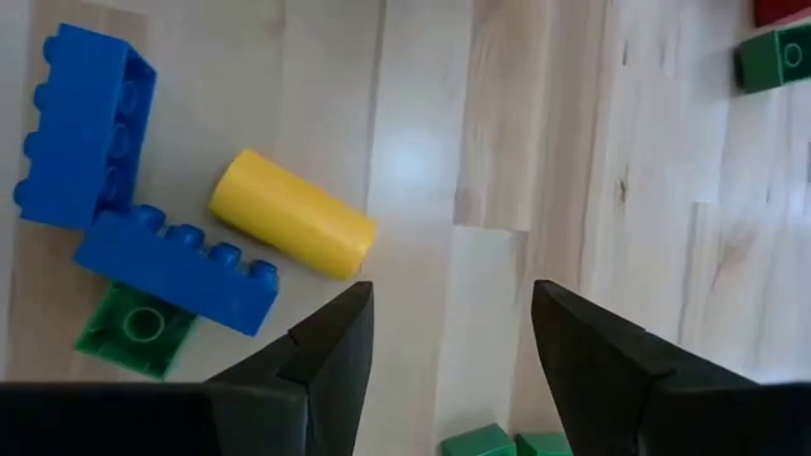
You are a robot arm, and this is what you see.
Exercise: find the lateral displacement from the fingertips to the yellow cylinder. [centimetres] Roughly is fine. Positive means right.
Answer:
-6
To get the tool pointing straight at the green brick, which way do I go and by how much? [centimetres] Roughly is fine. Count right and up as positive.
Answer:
-11, -3
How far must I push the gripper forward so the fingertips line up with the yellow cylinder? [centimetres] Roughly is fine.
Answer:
5
